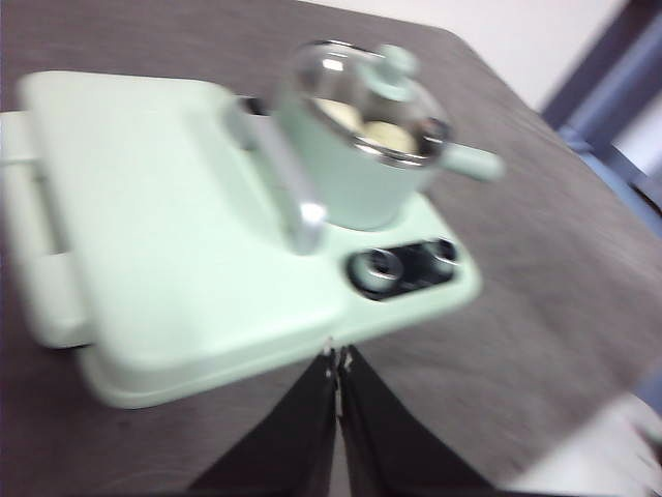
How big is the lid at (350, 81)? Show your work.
Actual span ≈ 15.0 cm
Edge pixels: (297, 51), (448, 136)
Span in pixels = √((448 - 297)² + (136 - 51)²) = 173 px
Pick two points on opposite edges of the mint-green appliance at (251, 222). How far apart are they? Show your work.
Actual span ≈ 37.3 cm
Edge pixels: (9, 248), (430, 203)
Span in pixels = √((430 - 9)² + (248 - 203)²) = 423 px
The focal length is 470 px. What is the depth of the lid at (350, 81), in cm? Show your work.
Depth = focal length · actual span / span in pixels = 470 · 15.0 / 173 = 40.8 cm
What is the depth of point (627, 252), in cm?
75.3
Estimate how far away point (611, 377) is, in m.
0.539
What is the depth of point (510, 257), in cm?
60.9
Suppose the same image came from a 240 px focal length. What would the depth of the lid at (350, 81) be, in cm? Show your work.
Depth = focal length · actual span / span in pixels = 240 · 15.0 / 173 = 20.8 cm
